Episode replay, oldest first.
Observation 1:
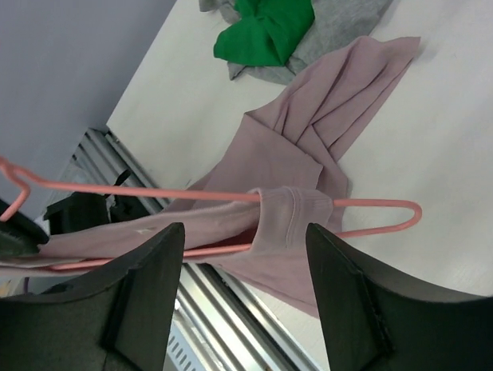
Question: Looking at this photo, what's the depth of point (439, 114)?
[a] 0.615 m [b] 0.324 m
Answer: [b]

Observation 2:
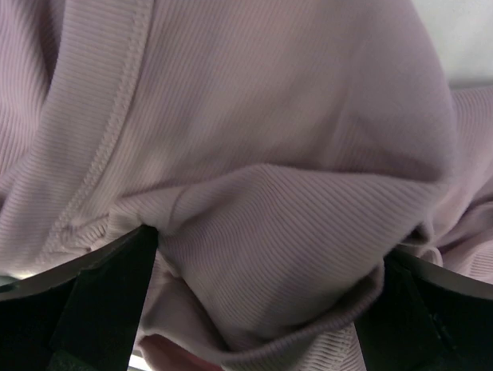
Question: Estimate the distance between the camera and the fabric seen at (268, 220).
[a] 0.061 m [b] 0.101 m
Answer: [b]

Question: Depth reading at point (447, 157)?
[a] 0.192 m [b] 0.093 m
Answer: [b]

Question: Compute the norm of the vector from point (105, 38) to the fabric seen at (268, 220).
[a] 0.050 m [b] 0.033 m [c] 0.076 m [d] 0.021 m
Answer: [c]

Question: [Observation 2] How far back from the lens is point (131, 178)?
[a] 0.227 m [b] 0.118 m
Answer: [b]

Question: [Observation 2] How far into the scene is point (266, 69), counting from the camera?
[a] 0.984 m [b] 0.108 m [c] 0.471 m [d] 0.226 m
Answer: [b]

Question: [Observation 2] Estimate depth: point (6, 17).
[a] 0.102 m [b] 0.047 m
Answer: [a]

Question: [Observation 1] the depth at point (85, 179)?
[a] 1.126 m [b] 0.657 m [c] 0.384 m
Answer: [b]

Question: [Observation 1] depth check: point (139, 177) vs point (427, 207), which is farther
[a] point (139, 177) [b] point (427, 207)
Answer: [a]

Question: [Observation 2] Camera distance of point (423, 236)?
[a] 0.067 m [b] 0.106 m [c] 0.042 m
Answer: [b]

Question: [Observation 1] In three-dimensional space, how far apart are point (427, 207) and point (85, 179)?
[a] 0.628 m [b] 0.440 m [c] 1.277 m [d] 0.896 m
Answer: [a]

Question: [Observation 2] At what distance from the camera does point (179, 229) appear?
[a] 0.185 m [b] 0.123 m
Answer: [b]

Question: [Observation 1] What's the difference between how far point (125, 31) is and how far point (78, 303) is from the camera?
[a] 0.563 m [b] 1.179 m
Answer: [a]

